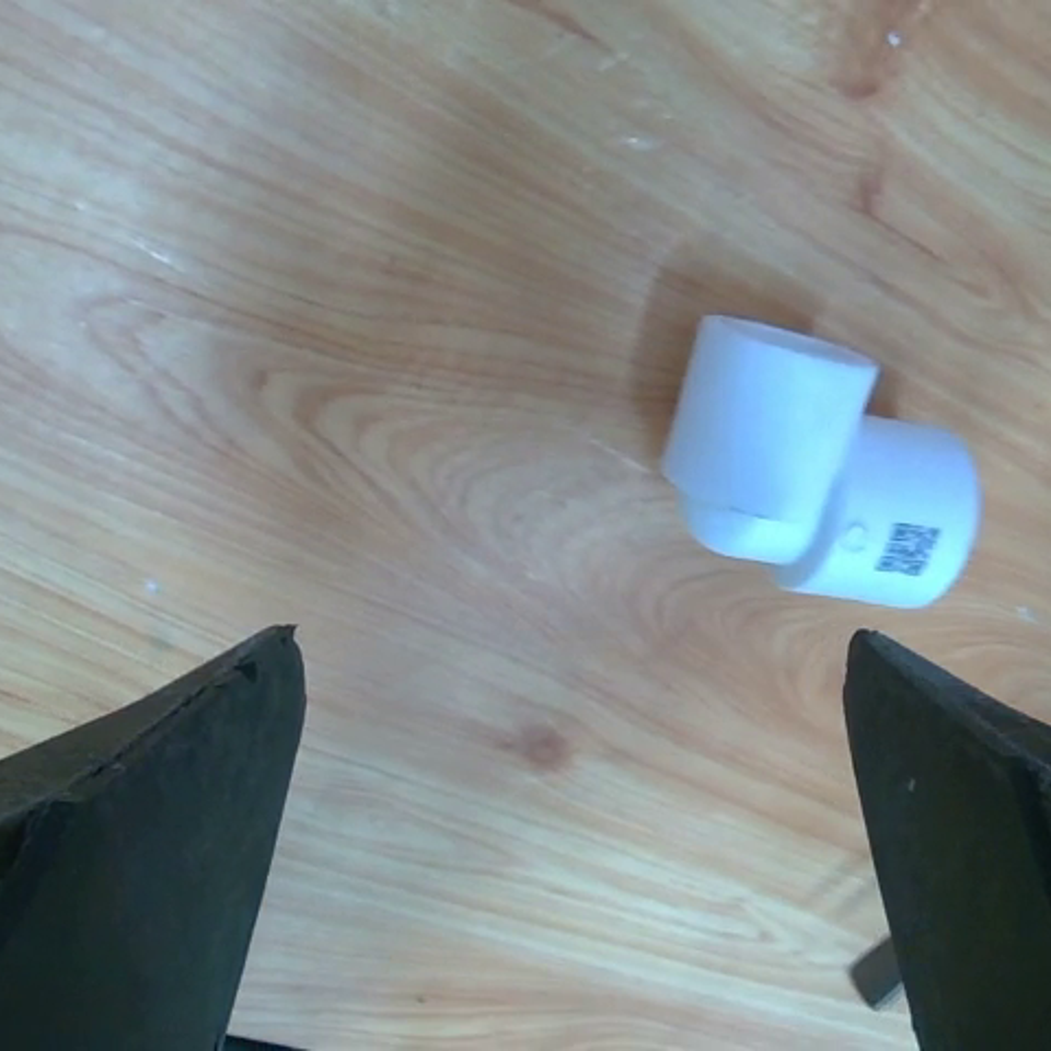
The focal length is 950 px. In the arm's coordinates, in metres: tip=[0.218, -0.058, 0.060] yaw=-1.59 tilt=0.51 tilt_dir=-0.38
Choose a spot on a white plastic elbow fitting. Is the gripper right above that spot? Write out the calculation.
White plastic elbow fitting: pixel (822, 460)
Going straight down, the gripper lands at: (523, 510)
Offset right in the picture ~ 0.050 m
Offset up in the picture ~ 0.020 m
Picture right, in the arm's axes = (cos(yaw), sin(yaw)) = (cos(-1.59), sin(-1.59)) = (-0.019, -1.000)
Picture up, in the arm's axes = (-sin(yaw), cos(yaw)) = (1.000, -0.019)
Move = offset right * picture right + offset up * picture up = 0.050 * (-0.019, -1.000) + 0.020 * (1.000, -0.019) = (0.019, -0.050) m
Target = tip + move = (0.218, -0.058) + (0.019, -0.050) = (0.237, -0.108) m
Distance to move = sqrt(0.019**2 + (-0.050)**2) = 0.053 m
Lined up (within 0.02 m)? 0.053 >= 0.02, so no
